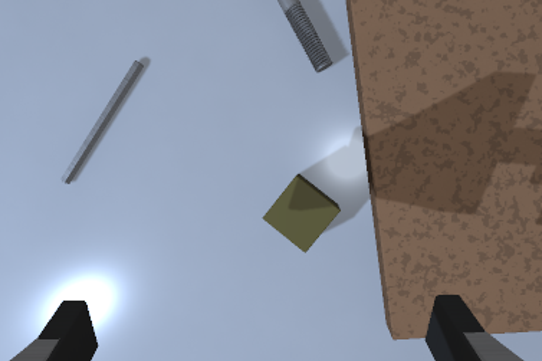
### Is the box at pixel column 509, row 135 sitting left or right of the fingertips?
Right

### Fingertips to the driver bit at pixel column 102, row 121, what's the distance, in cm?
15.5 cm

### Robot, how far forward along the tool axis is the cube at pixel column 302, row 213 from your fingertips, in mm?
66 mm

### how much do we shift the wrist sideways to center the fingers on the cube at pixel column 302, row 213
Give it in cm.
2.1 cm right

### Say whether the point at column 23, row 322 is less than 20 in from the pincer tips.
Yes

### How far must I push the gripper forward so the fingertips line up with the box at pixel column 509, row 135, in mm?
71 mm

